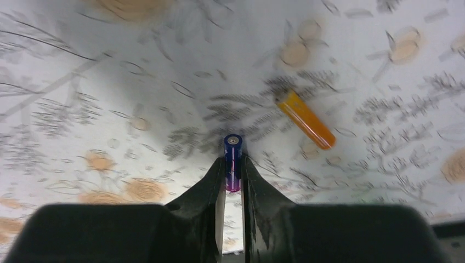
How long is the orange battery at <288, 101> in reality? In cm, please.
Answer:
About 4.1 cm.
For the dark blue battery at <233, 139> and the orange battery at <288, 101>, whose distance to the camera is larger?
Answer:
The dark blue battery.
